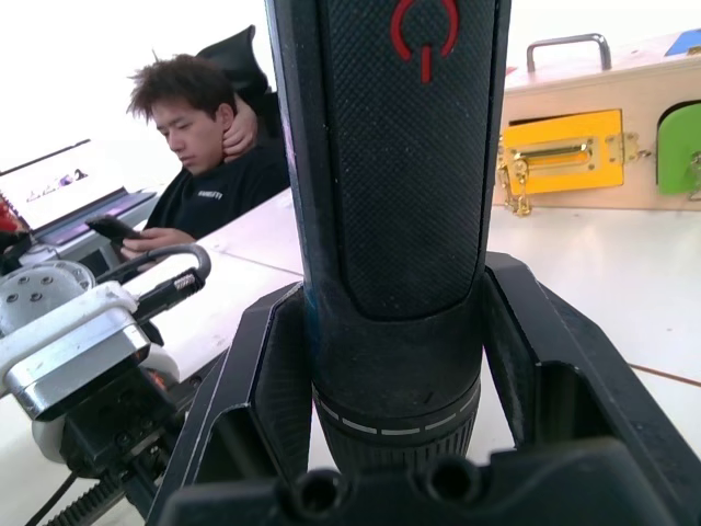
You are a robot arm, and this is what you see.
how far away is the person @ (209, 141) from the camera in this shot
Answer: 976 mm.
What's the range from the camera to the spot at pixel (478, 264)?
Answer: 74 mm.
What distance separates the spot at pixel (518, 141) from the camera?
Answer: 390 mm.
